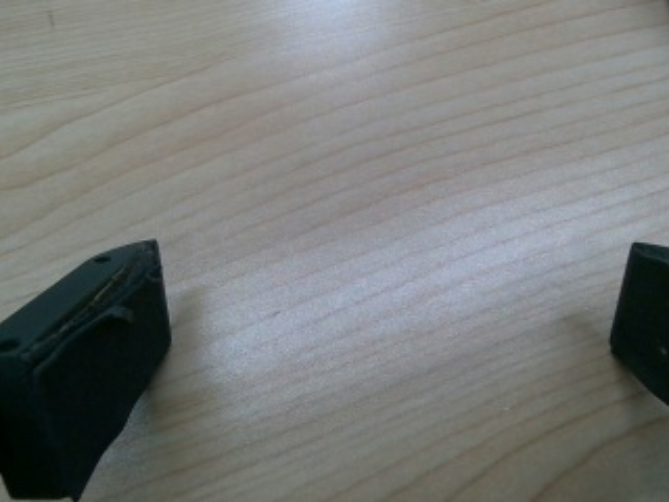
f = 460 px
Compute the depth of the surface at (609, 216) in camera coordinates. Tell me briefly. Somewhere near 10.5 centimetres.
Looking at this photo, is the surface at (178, 189) farther from the camera than the surface at (155, 473)? yes
The surface at (601, 122) or the surface at (364, 346): which one is farther away from the camera? Answer in a sentence. The surface at (601, 122) is farther.
I'd like the distance from the camera to the surface at (266, 406). Answer in a sentence. The depth is 9.0 centimetres.
In this picture, how far from the camera is the surface at (308, 369)? Tell me briefly. About 9.3 centimetres from the camera.
Let me check the distance from the surface at (266, 406) to the surface at (609, 216). Tell me briefly. Just about 8.9 centimetres.
